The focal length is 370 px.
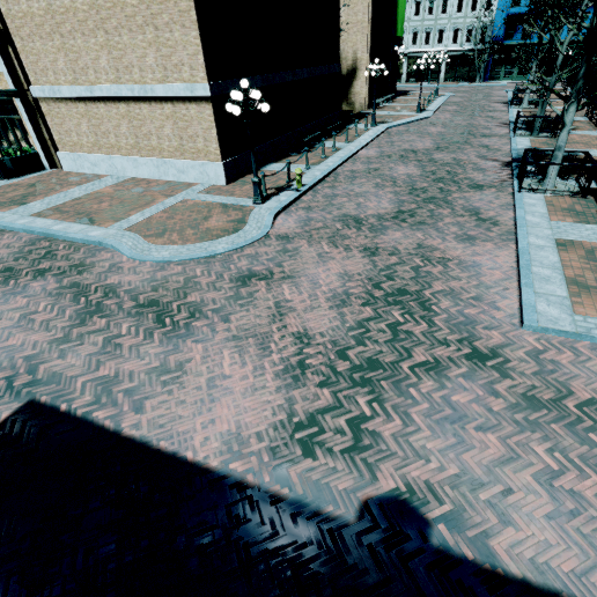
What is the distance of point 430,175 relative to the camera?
15657 millimetres

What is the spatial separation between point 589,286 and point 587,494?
523 centimetres

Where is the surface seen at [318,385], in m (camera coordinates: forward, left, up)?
(6.03, -0.34, -1.46)

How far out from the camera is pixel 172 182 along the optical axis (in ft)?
53.6

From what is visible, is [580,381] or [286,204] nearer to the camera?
[580,381]

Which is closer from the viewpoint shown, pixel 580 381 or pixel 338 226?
pixel 580 381

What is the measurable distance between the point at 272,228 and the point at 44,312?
20.9 feet

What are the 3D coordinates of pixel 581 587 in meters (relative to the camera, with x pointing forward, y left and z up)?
(3.46, -2.86, -2.92)

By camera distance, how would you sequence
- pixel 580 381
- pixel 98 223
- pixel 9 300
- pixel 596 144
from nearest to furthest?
pixel 580 381 < pixel 9 300 < pixel 98 223 < pixel 596 144

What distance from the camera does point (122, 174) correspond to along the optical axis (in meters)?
17.6

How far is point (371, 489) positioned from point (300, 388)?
200 cm

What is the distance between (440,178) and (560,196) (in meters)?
4.38

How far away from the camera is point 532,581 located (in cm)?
354

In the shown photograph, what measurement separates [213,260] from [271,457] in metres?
6.33

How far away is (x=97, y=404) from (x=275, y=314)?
3582mm

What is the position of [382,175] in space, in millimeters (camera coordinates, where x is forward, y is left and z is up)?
(16034, -3610, 5222)

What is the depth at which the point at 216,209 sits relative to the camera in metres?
13.1

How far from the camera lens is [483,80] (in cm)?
4837

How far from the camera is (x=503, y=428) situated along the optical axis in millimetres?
5081

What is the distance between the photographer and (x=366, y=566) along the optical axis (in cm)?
378

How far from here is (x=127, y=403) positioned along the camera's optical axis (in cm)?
600

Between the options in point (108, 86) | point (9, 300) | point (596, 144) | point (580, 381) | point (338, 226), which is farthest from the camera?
point (596, 144)

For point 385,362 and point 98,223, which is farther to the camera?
point 98,223
